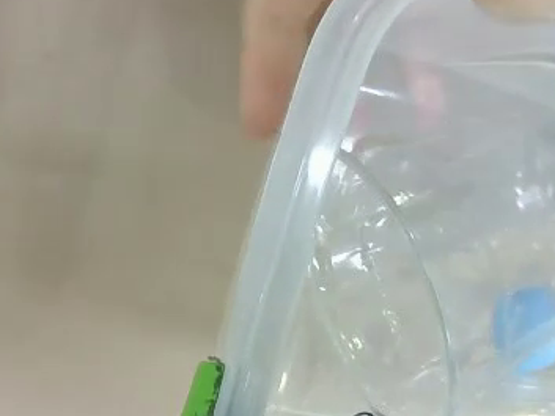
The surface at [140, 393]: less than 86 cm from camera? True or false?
True
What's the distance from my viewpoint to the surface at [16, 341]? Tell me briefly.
Somewhere near 34.1 cm.
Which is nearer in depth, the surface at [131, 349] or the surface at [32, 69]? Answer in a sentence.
The surface at [32, 69] is nearer.
